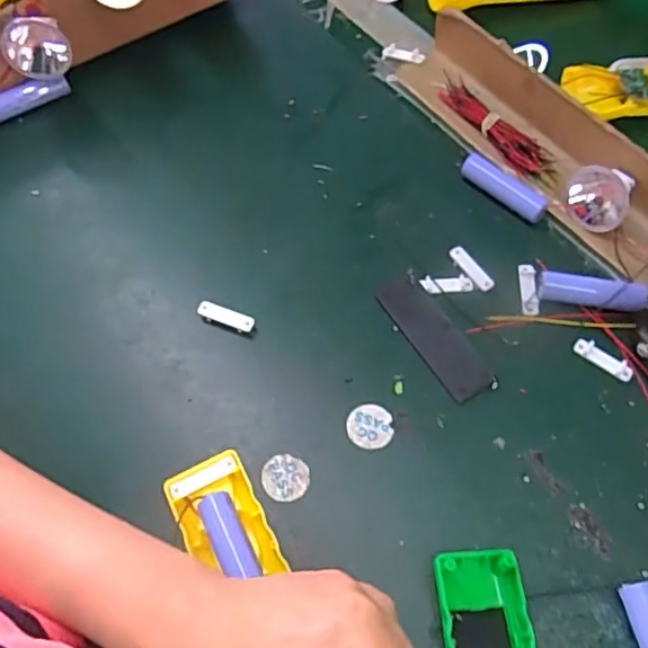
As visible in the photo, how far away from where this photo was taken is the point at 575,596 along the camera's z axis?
33.5cm

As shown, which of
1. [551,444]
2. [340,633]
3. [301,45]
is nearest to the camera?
[340,633]

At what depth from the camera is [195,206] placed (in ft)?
1.574

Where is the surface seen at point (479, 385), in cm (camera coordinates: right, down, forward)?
(9.5, 3.8, 39.2)

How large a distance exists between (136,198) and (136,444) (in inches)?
7.61

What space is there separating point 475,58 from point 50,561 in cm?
43.7

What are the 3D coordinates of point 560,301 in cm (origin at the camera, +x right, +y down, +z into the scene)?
(15.3, -1.5, 41.3)

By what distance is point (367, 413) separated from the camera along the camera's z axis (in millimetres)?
387

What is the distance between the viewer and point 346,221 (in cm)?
45.8

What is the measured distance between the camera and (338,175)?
1.574ft

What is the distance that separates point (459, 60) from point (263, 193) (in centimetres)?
19.0

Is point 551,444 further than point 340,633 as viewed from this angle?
Yes

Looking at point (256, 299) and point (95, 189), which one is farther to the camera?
point (95, 189)

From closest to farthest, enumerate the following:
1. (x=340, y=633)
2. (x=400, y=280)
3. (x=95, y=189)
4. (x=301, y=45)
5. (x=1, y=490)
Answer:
(x=340, y=633) → (x=1, y=490) → (x=400, y=280) → (x=95, y=189) → (x=301, y=45)

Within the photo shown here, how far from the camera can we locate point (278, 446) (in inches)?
14.96

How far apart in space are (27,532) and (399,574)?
0.183m

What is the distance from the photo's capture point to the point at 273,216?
46.5cm

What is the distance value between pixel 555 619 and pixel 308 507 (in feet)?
0.461

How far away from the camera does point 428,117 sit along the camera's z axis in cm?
50.5

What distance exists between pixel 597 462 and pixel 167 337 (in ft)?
0.895

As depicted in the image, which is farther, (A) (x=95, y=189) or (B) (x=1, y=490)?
(A) (x=95, y=189)

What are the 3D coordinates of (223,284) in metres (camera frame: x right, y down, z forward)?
(-0.067, -0.027, 0.441)

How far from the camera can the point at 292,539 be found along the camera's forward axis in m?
0.355
